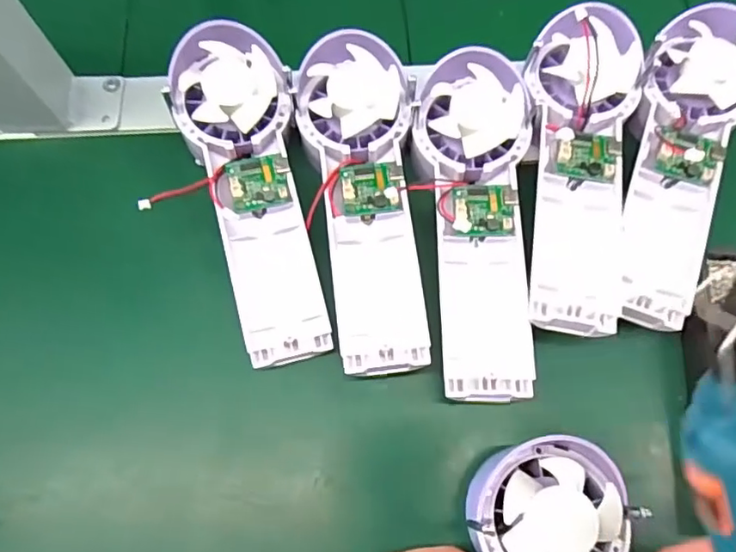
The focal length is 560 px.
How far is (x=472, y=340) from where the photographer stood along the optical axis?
0.879 ft

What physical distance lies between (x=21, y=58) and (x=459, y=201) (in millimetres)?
243

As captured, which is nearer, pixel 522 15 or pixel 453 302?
pixel 453 302

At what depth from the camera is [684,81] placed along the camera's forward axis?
301mm

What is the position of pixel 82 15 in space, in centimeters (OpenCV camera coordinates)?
(-27.4, -25.0, 54.2)

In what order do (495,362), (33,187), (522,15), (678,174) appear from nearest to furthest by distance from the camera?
(495,362)
(678,174)
(33,187)
(522,15)

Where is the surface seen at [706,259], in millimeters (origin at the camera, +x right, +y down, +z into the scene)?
(170, -8, 284)

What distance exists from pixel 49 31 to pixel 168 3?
0.16 meters

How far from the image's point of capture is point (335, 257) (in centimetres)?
28.3

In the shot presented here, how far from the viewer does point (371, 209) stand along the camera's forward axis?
0.960ft

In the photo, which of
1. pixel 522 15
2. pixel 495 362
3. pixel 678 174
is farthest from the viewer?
pixel 522 15

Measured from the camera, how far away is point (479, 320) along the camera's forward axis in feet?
0.89

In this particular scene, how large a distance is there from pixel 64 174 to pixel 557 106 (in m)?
0.43

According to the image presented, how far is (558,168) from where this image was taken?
291 millimetres

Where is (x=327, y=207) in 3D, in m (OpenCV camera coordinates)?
(-0.021, -0.035, 0.288)

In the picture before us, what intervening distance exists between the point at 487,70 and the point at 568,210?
8.5 cm

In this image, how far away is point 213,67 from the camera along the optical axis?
0.29 m

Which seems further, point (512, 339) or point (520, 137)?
point (520, 137)

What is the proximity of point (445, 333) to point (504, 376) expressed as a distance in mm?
34

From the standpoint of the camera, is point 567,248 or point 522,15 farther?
point 522,15

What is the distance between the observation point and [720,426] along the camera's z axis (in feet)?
0.52

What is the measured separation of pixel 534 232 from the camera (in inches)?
10.90

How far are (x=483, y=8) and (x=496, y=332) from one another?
39.38 inches
